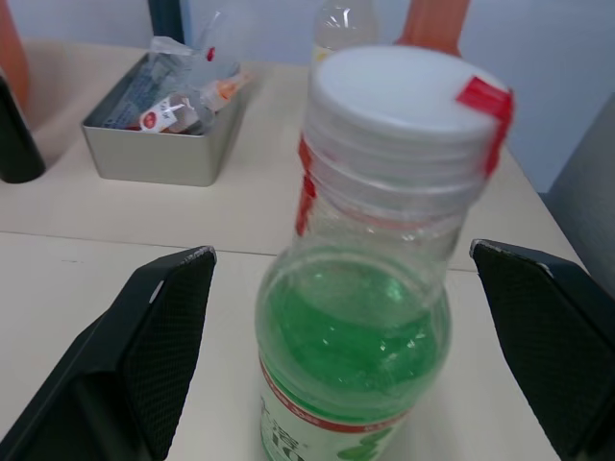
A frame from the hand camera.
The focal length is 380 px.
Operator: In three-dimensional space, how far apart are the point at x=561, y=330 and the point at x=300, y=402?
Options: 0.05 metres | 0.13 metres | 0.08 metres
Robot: 0.08 metres
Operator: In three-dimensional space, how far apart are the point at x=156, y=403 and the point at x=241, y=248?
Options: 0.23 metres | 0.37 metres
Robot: 0.23 metres
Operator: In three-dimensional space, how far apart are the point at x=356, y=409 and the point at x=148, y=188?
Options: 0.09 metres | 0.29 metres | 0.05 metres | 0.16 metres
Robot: 0.29 metres
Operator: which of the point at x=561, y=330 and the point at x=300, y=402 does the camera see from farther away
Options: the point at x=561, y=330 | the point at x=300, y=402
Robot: the point at x=300, y=402
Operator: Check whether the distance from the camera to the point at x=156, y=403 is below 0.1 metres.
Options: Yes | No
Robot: Yes
